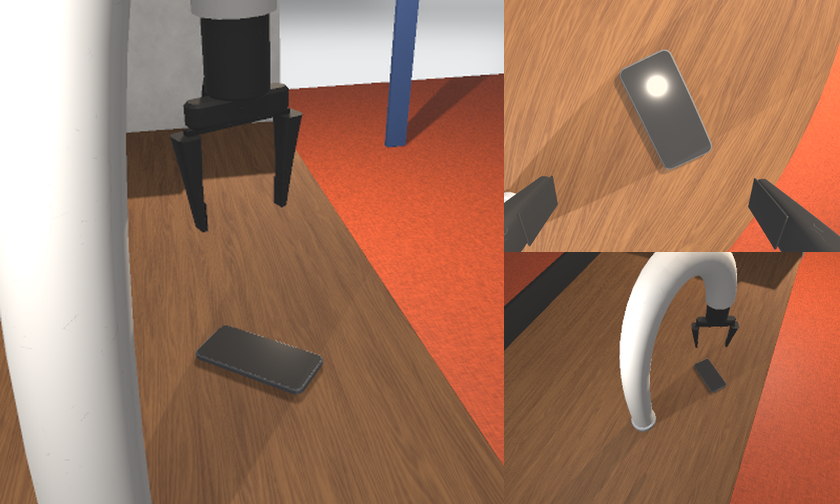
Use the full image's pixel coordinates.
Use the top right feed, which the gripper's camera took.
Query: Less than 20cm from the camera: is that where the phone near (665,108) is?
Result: no
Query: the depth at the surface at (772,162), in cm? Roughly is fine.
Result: 33cm
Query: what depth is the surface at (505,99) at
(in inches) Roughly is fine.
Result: 11in
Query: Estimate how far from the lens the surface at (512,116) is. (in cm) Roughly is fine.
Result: 28cm
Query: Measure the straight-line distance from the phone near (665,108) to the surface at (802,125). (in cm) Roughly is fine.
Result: 22cm
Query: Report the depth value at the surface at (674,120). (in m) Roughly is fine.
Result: 0.29m
